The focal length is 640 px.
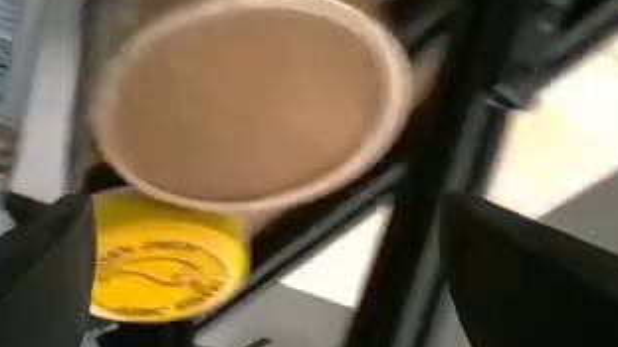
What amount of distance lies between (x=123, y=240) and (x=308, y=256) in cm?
18.7

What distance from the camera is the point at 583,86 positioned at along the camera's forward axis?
300 mm

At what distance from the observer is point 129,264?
0.162 meters

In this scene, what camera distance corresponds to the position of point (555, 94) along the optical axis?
0.992 ft

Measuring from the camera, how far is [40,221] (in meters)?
0.088

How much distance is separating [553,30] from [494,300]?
14.0 centimetres

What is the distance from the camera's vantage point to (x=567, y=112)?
312 millimetres

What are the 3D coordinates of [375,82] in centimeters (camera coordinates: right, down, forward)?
(1.3, -1.8, 13.0)

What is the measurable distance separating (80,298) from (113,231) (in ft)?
0.200

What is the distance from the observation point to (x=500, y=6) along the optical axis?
20.9 centimetres

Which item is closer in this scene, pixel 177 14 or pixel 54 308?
pixel 54 308

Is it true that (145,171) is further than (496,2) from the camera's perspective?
No

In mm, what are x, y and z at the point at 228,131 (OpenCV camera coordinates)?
(-17, -9, 132)

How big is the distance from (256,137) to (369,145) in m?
0.025

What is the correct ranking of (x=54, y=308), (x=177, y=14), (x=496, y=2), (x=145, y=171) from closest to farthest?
(x=54, y=308) → (x=177, y=14) → (x=145, y=171) → (x=496, y=2)

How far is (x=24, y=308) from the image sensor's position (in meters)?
0.073

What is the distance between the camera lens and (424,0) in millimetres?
235

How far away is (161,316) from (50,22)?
116 millimetres

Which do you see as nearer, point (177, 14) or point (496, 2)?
point (177, 14)

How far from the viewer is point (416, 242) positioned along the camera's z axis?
0.209 m

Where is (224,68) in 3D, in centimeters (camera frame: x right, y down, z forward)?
(-1.6, -2.0, 11.9)

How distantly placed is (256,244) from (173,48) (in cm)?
23.4

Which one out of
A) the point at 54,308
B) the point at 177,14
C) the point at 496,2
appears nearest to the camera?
the point at 54,308
